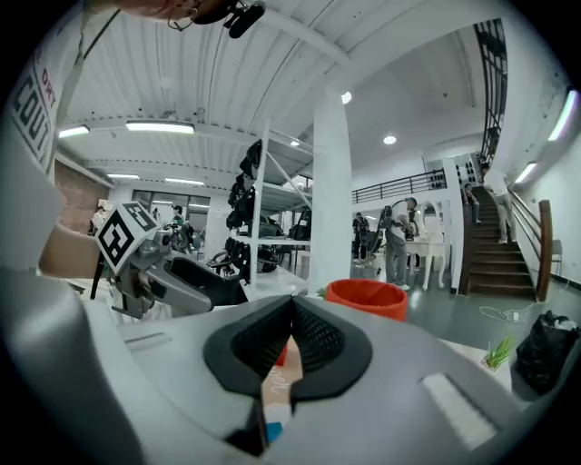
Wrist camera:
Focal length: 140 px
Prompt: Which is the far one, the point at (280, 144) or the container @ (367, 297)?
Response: point at (280, 144)

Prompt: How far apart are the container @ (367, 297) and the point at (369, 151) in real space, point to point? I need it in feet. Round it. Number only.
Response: 25

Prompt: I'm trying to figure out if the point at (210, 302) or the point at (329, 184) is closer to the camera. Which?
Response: point at (210, 302)

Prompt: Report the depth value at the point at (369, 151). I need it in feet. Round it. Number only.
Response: 19

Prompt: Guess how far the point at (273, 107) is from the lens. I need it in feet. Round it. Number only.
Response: 5

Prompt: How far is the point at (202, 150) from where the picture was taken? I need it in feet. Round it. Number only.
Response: 8

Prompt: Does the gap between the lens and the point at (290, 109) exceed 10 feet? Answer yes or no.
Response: no

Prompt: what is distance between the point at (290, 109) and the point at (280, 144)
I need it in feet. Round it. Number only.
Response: 4

